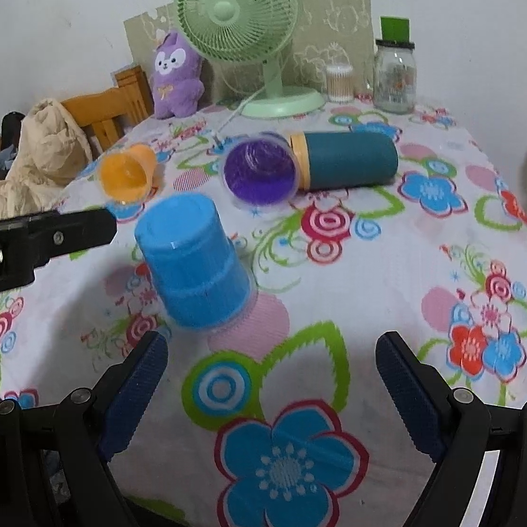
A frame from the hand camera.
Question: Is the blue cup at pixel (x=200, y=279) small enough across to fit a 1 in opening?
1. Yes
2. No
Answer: 2

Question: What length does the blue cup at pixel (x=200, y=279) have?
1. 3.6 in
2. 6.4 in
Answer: 1

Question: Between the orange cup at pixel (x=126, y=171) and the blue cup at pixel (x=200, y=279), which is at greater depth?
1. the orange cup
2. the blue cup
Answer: 1

